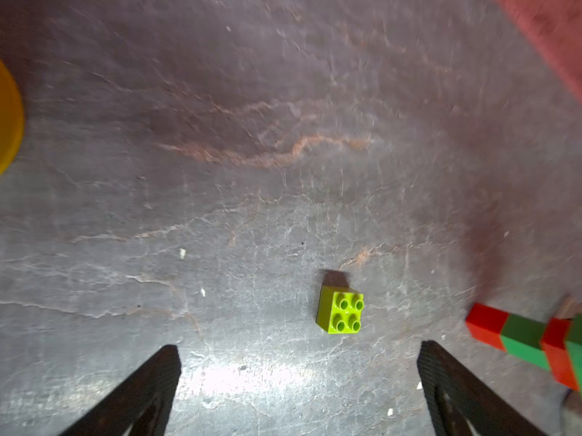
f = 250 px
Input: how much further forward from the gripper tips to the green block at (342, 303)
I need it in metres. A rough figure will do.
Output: 0.09
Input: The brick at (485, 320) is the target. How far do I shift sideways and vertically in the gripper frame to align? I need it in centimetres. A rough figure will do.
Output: 23 right, then 15 down
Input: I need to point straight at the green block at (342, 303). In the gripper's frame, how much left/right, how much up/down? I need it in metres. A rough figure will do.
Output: 0.03 right, then 0.06 down
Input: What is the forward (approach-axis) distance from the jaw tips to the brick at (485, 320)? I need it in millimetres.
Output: 152
